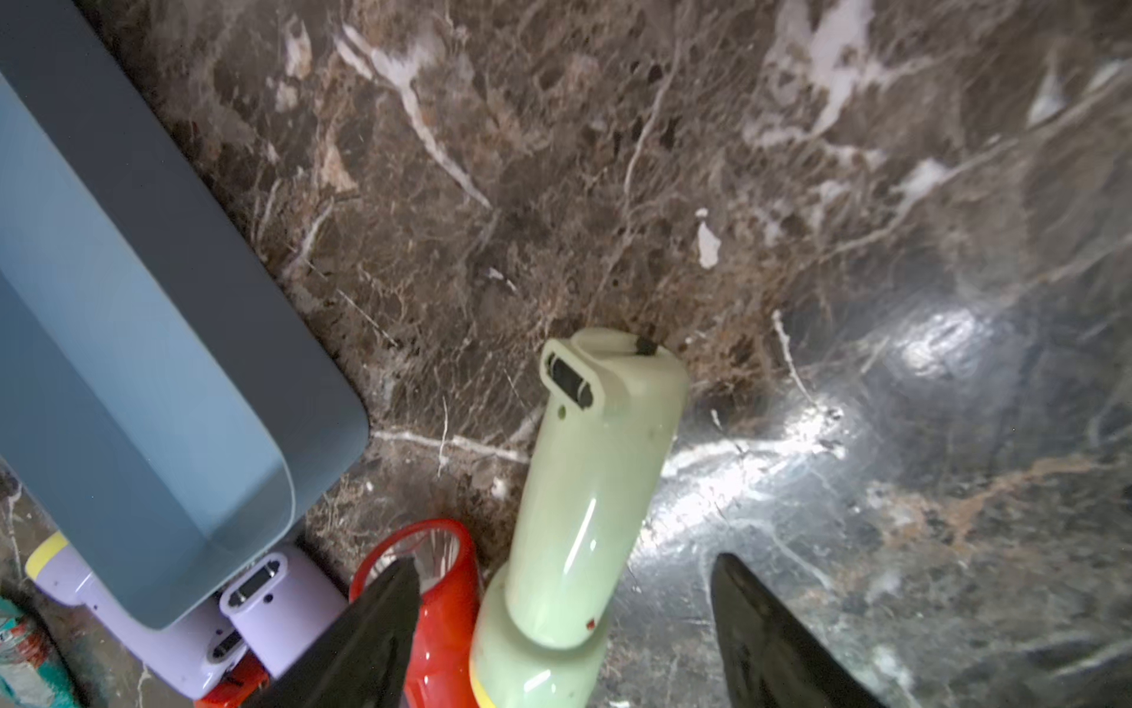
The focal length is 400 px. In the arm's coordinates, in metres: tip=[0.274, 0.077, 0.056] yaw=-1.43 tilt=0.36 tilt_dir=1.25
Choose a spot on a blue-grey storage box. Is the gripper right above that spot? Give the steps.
Blue-grey storage box: at (183, 416)
Spot straight below the gripper: (582, 538)
Offset right in the picture ~ -0.228 m
Offset up in the picture ~ -0.017 m, ignoring height (the point only appears above the landing spot because of the viewpoint)
Picture right, in the arm's axes = (cos(yaw), sin(yaw)) = (cos(-1.43), sin(-1.43)) = (0.140, -0.990)
Picture up, in the arm's axes = (-sin(yaw), cos(yaw)) = (0.990, 0.140)
Move = offset right * picture right + offset up * picture up = -0.228 * (0.140, -0.990) + (-0.017) * (0.990, 0.140) = (-0.049, 0.223) m
Target = tip + move = (0.274, 0.077) + (-0.049, 0.223) = (0.225, 0.300) m
Distance to move = sqrt((-0.049)**2 + 0.223**2) = 0.228 m
Lined up (within 0.02 m)? 0.228 >= 0.02, so no
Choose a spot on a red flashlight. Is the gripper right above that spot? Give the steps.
Red flashlight: at (434, 541)
Spot straight below the gripper: (582, 538)
Offset right in the picture ~ -0.074 m
Offset up in the picture ~ -0.048 m
Picture right, in the arm's axes = (cos(yaw), sin(yaw)) = (cos(-1.43), sin(-1.43)) = (0.140, -0.990)
Picture up, in the arm's axes = (-sin(yaw), cos(yaw)) = (0.990, 0.140)
Move = offset right * picture right + offset up * picture up = -0.074 * (0.140, -0.990) + (-0.048) * (0.990, 0.140) = (-0.058, 0.067) m
Target = tip + move = (0.274, 0.077) + (-0.058, 0.067) = (0.216, 0.144) m
Distance to move = sqrt((-0.058)**2 + 0.067**2) = 0.089 m
Lined up (within 0.02 m)? 0.089 >= 0.02, so no
